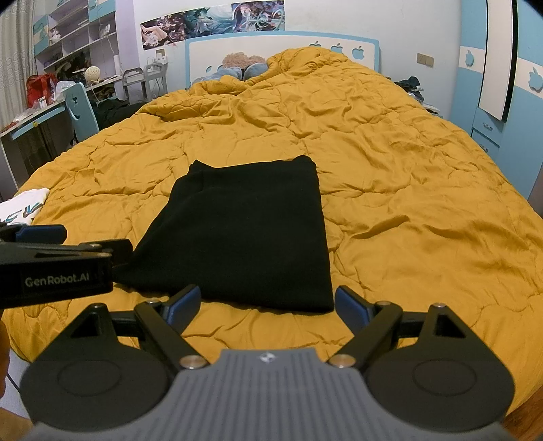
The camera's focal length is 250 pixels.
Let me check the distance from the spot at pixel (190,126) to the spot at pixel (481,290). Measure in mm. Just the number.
939
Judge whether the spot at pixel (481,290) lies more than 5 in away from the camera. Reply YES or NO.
YES
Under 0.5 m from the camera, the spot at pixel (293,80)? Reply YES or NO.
NO
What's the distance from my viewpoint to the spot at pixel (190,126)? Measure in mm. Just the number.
841
